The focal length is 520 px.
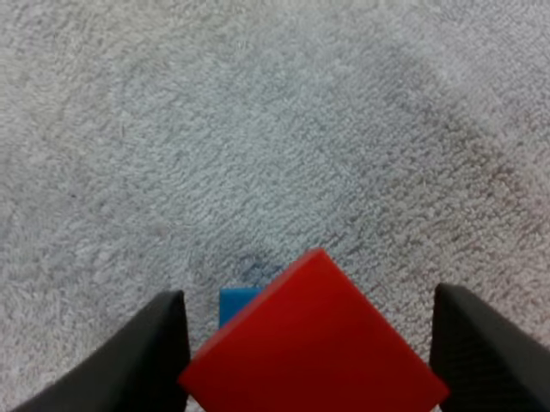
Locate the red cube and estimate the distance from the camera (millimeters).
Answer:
(314, 348), 100 millimeters

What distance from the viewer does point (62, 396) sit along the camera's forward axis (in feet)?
0.25

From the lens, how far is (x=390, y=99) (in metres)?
0.21

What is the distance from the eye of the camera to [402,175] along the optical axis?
0.21 m

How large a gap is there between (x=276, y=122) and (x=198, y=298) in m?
0.08

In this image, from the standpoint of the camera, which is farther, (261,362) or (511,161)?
(511,161)

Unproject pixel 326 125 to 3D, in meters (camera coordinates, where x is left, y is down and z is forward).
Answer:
(-0.018, -0.036, 0.210)

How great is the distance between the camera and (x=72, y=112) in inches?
8.26

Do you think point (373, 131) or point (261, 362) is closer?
point (261, 362)

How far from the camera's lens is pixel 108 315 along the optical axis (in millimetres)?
193

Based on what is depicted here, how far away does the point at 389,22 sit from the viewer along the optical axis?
220 millimetres

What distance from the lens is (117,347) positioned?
0.09 m

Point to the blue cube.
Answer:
(236, 302)

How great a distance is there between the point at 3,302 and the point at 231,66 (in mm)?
125

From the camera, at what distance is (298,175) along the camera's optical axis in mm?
205

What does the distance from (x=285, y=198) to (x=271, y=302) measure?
10.5 centimetres

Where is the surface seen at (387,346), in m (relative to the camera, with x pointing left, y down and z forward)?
(-0.020, 0.025, 0.101)

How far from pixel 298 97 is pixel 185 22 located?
57 millimetres
